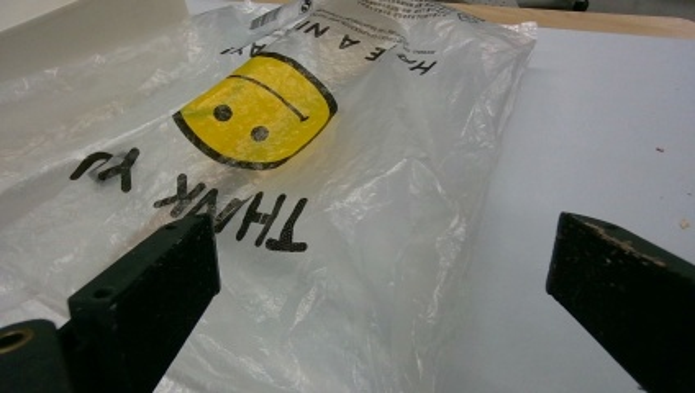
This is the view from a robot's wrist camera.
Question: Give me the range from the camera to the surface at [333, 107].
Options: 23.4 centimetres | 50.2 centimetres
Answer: 23.4 centimetres

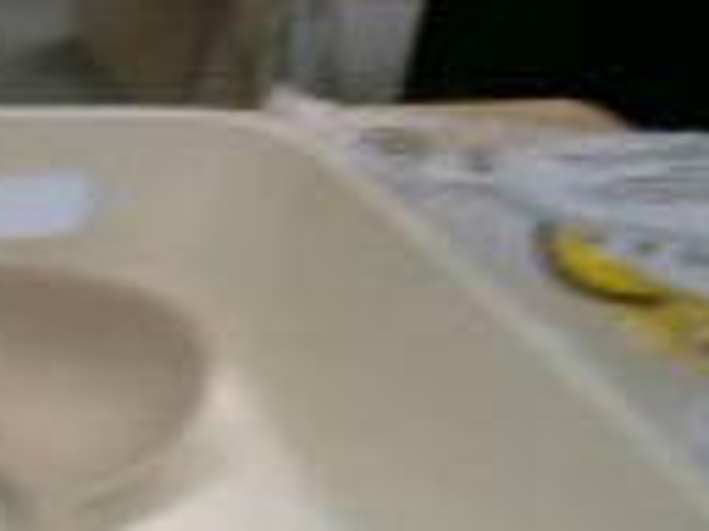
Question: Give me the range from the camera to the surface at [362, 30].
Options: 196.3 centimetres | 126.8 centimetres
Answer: 196.3 centimetres

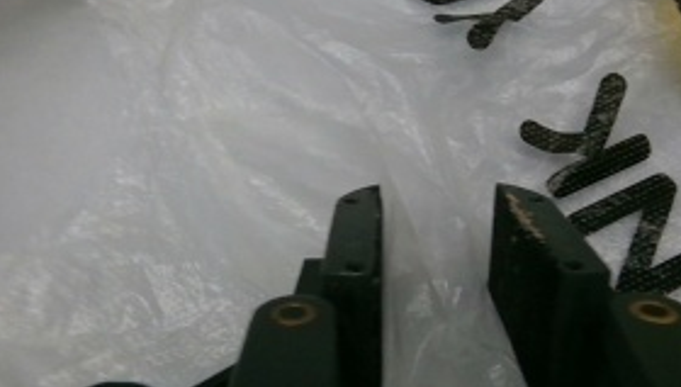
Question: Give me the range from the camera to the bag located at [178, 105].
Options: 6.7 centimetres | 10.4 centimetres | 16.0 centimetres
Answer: 16.0 centimetres

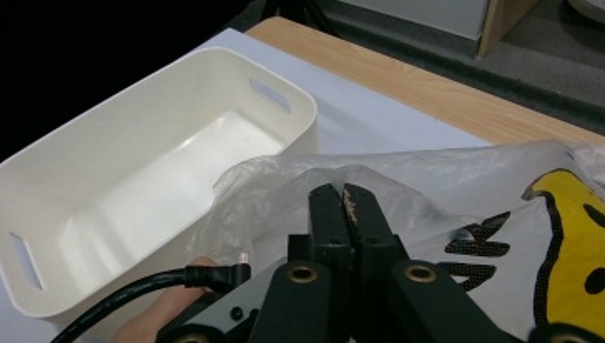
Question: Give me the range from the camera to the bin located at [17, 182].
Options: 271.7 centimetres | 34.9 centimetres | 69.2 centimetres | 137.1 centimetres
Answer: 34.9 centimetres

